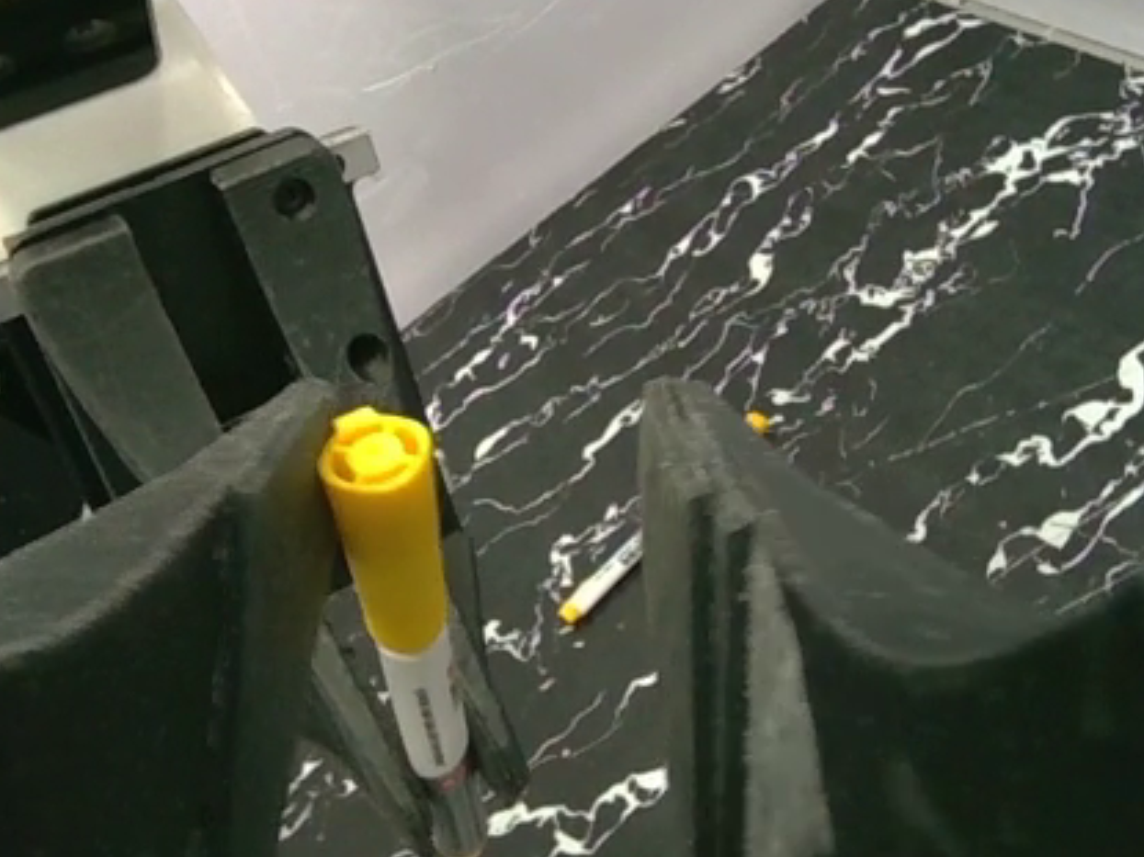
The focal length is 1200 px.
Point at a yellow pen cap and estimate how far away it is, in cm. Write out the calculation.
Pixel: (379, 478)
Edge pixels: (342, 537), (438, 524)
Span in the image = sqrt((438 - 342)**2 + (537 - 524)**2) = 97 px
Real span ~ 1.1 cm
Distance = focal length * real span / span in the image = 1200 * 1.1 / 97 = 13.6 cm
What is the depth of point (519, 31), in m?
0.806
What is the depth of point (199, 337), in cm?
23.0
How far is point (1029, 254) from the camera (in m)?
0.616
